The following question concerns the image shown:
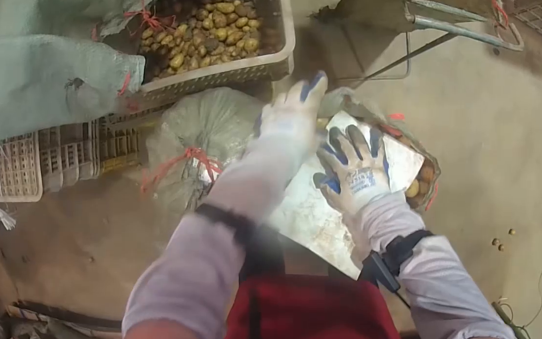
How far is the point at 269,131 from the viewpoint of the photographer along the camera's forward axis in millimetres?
411

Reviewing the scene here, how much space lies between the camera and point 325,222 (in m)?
0.492

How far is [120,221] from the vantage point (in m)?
1.232

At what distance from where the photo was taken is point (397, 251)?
38.3 cm

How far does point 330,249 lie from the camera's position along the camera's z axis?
0.466 meters

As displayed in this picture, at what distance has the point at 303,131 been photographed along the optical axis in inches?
15.54

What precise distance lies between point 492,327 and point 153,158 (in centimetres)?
57.2

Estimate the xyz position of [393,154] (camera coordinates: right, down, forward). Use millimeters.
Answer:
(207, -31, 481)

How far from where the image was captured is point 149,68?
76.9 cm

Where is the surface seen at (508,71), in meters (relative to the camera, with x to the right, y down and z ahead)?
(1.018, -0.515, 0.983)

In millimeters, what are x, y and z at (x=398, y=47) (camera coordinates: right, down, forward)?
(468, -500, 1028)

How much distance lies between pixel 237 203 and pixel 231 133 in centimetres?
20.2

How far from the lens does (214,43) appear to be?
2.314ft

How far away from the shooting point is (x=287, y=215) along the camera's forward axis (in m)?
0.488

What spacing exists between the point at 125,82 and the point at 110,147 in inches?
27.84
